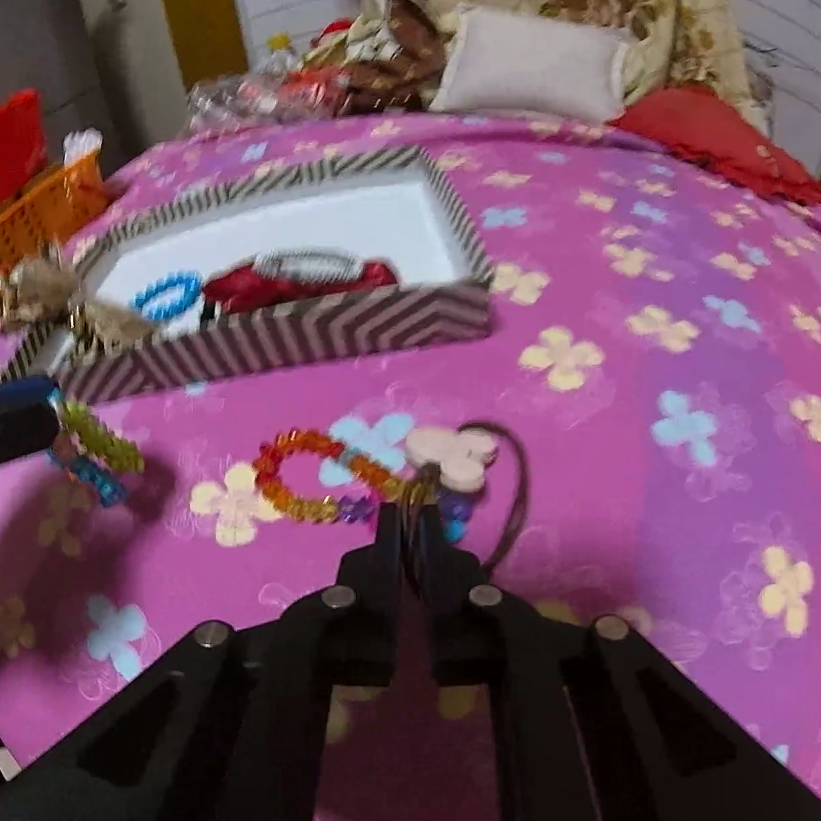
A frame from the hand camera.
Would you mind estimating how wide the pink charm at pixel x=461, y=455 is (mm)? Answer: 32
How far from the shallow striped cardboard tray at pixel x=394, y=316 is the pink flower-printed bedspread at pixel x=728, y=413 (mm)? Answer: 173
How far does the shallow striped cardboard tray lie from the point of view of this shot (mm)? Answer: 181
